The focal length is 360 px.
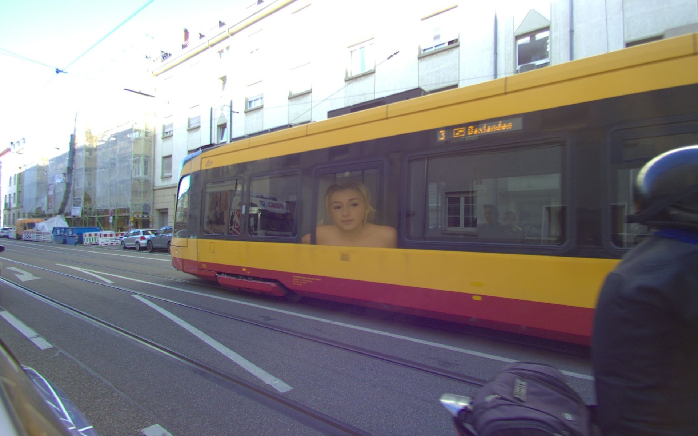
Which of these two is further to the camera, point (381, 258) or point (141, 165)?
point (141, 165)

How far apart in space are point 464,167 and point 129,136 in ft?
103

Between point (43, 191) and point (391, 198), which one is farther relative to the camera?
point (43, 191)

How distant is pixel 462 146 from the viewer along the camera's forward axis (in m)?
4.56

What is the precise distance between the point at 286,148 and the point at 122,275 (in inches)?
306

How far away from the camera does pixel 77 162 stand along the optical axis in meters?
38.2

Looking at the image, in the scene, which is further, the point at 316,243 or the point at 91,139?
the point at 91,139

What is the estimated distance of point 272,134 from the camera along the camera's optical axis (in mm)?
7015

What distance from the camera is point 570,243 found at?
12.5ft

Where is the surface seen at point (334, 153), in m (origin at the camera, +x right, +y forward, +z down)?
(-0.14, 5.92, -1.01)

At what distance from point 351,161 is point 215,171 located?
380cm

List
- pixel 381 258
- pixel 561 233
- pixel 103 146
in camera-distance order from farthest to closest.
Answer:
pixel 103 146 > pixel 381 258 > pixel 561 233

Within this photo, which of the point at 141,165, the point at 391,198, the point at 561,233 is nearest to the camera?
the point at 561,233

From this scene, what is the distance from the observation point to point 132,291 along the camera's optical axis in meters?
8.45

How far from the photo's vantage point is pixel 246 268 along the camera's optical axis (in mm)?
7289

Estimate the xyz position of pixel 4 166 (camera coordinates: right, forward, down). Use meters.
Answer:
(-66.06, 70.66, -9.54)

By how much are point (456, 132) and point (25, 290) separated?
10093mm

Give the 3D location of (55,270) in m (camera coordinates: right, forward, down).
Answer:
(-10.09, 12.72, 1.82)

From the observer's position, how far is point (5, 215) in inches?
2722

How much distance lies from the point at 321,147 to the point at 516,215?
3274mm

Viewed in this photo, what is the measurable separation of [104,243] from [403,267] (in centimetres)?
3376

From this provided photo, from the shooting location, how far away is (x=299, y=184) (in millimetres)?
9667

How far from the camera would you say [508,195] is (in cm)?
426
